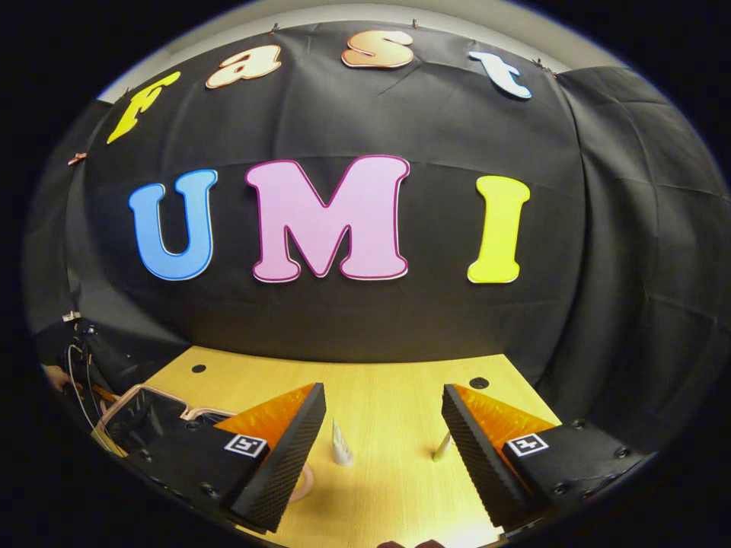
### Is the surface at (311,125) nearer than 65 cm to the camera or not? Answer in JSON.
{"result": true}

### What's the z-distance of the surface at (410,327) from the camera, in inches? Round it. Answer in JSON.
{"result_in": 24}

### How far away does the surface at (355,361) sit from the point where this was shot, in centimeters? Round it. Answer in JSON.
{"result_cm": 67}

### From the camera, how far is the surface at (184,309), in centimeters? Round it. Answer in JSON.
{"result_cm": 58}

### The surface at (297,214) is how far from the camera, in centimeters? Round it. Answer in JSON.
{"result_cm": 49}

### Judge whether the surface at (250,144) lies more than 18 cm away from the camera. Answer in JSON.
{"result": true}

